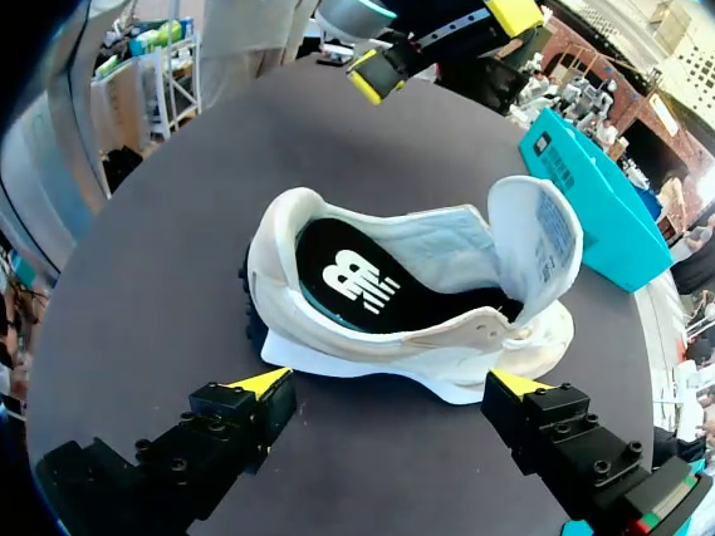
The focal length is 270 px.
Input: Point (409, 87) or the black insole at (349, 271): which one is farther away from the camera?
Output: point (409, 87)
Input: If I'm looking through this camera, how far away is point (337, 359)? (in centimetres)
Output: approx. 16.5 cm
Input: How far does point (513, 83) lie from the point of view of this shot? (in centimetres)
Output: approx. 112.4 cm
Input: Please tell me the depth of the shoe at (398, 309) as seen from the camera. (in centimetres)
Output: approx. 16.3 cm
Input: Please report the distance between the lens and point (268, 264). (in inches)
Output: approx. 4.6 in
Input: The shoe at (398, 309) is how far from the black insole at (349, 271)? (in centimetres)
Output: approx. 4.0 cm
